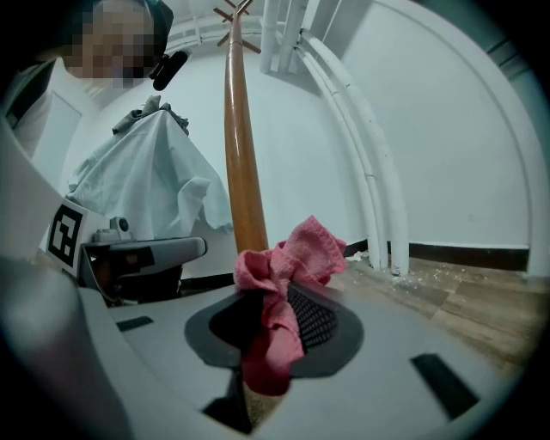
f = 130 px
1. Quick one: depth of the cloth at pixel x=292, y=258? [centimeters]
10.8 centimeters
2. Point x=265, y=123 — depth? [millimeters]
808 millimeters
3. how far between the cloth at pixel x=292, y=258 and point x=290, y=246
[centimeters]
1.1 centimeters
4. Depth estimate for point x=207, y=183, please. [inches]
11.4 inches
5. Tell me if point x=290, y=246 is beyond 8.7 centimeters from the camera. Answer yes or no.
Yes
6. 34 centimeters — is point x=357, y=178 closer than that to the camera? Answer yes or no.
No
